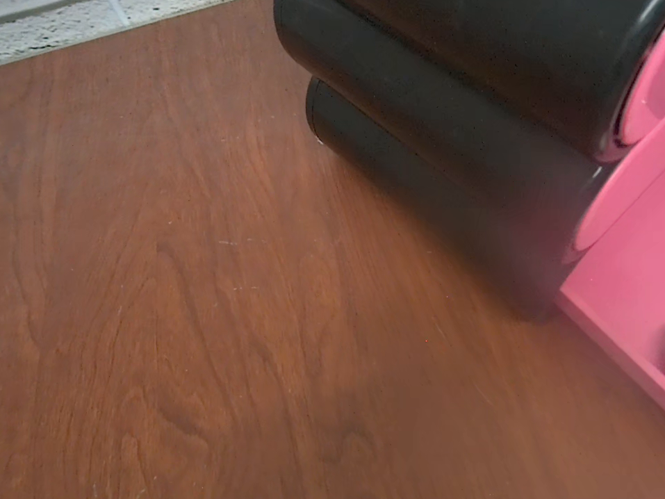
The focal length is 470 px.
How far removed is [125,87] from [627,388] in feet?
1.427

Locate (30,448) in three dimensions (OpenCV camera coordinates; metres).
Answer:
(-0.164, 0.105, 0.287)

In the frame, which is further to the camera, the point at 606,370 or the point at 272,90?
the point at 272,90

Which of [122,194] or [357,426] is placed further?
[122,194]

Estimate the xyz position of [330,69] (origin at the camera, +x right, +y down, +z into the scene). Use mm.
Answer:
(1, -82, 240)

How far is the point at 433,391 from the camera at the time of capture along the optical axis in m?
0.243

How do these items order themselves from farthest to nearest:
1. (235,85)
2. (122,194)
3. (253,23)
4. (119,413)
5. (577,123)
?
(253,23) → (235,85) → (122,194) → (119,413) → (577,123)

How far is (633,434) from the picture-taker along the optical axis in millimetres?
207

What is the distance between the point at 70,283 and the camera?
341 millimetres

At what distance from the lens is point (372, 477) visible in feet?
0.754

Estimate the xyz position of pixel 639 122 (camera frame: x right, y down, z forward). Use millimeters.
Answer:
(92, -36, 128)

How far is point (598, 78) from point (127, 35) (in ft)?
1.516

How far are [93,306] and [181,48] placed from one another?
233 millimetres

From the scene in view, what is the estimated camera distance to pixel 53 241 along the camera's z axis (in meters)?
0.365

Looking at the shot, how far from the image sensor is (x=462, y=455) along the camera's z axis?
22.4cm

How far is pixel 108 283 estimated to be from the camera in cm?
33.4

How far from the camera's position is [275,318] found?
0.289m

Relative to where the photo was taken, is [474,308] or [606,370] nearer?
[606,370]

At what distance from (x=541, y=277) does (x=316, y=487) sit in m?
0.148

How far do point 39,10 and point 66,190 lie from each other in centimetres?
21.8

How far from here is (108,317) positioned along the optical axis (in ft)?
1.049

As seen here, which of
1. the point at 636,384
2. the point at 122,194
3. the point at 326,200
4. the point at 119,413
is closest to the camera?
the point at 636,384

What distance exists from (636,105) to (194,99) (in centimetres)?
35.6
